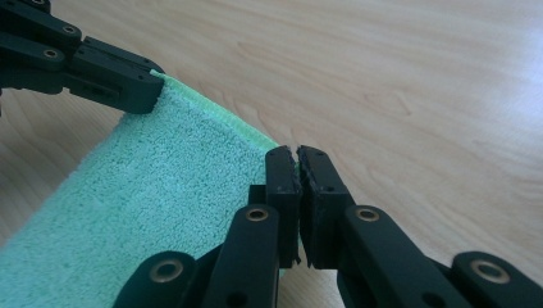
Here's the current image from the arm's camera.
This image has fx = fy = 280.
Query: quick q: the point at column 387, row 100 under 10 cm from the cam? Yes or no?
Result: no
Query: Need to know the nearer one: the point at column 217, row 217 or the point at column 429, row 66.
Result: Going with the point at column 217, row 217.
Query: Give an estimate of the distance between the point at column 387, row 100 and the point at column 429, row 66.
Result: It's about 4.7 cm.
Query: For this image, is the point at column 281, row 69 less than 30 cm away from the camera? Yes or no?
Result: yes
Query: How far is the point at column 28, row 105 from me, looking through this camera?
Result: It's 24.2 cm away.
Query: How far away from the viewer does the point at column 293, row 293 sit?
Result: The depth is 12.5 cm.
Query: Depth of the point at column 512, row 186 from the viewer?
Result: Close to 13.8 cm.
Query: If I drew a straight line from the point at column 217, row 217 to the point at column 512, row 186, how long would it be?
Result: Best guess: 14.5 cm.
